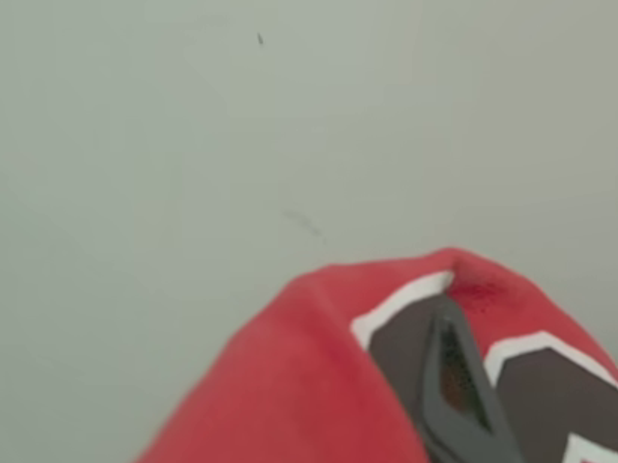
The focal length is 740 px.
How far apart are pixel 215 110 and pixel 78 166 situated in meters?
0.129

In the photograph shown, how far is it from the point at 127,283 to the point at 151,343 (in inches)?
2.45

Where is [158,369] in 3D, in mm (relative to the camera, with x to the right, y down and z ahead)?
(-141, 129, 711)

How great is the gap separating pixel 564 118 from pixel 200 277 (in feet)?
1.168

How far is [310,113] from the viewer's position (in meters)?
0.640

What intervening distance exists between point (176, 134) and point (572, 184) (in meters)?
0.348

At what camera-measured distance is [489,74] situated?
2.026ft

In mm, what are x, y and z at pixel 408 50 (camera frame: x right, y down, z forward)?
(82, -152, 618)

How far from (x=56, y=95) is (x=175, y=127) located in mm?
99

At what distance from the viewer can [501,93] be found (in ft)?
2.037

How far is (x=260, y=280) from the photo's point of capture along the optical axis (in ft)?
2.233

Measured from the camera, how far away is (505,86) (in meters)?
0.619

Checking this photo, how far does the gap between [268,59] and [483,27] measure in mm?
181

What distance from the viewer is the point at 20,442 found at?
2.467 feet

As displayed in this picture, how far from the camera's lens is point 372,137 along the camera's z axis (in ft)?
2.104

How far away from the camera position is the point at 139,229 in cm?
68.1

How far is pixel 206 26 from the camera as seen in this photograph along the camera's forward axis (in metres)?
0.627

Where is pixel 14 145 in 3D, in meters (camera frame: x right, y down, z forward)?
(-0.248, -0.073, 0.667)
